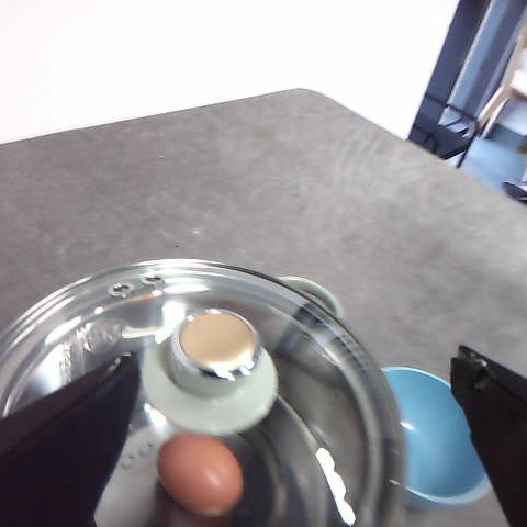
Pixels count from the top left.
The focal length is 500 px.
Q: If a person looks straight into the lens, is the brown egg at <199, 471> on their right side relative to the lid at <322, 463>?
A: yes
Q: Should I tell a person facing the camera to turn to their right from the lid at <322, 463> to find the brown egg at <199, 471>?
A: yes
